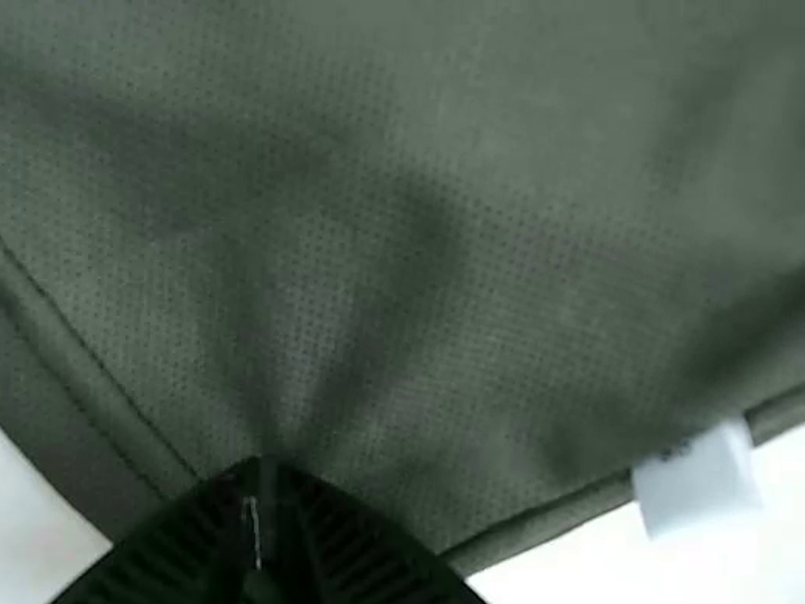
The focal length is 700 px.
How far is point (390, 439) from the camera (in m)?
0.120
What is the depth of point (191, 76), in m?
0.104
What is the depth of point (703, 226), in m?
0.110
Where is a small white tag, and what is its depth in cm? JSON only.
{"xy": [697, 479], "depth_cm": 11.7}
